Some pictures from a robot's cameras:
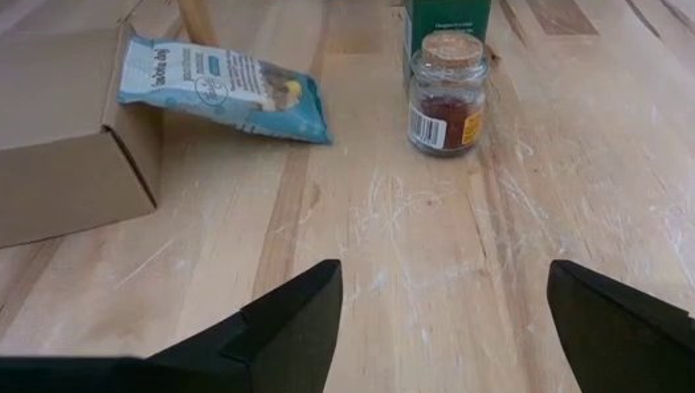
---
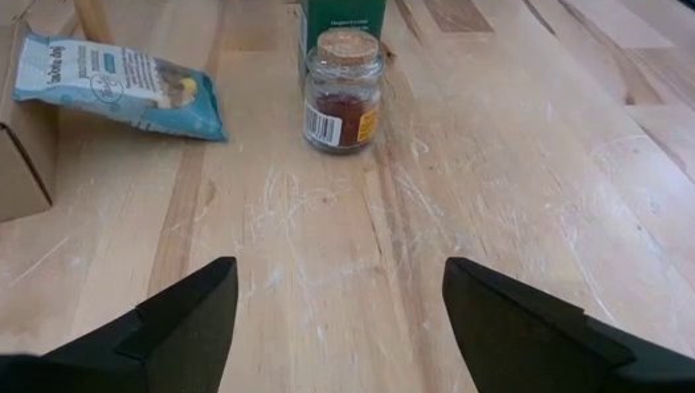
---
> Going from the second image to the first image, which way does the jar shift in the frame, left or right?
right
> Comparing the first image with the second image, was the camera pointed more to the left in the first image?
yes
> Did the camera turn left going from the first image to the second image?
no
